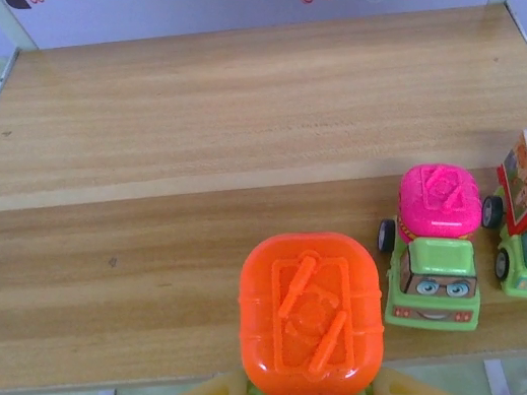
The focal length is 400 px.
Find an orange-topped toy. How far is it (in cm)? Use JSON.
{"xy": [312, 328], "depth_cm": 6.8}
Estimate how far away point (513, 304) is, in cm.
14.2
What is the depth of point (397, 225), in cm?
13.9
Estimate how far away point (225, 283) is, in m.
0.153
